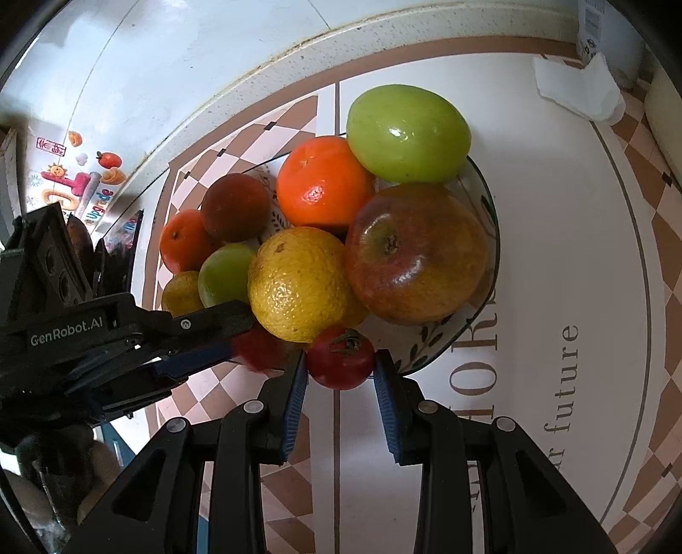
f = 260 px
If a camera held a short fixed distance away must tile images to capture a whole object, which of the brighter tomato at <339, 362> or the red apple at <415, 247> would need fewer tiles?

the brighter tomato

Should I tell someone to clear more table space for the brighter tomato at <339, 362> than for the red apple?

no

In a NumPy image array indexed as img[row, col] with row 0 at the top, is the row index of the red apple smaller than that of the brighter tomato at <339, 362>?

yes

